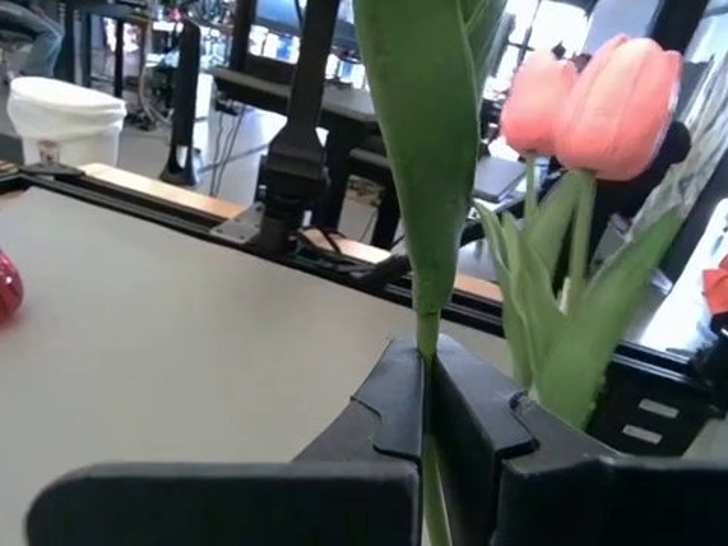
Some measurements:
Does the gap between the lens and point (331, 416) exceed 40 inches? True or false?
False.
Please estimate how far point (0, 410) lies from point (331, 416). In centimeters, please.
About 24.1 centimeters apart.
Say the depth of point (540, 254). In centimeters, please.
It's about 18.0 centimeters away.
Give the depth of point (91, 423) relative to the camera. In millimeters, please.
It's roughly 356 millimeters from the lens.
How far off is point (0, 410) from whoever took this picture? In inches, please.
Around 13.7 inches.
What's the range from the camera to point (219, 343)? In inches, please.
Point (219, 343) sits about 18.5 inches away.
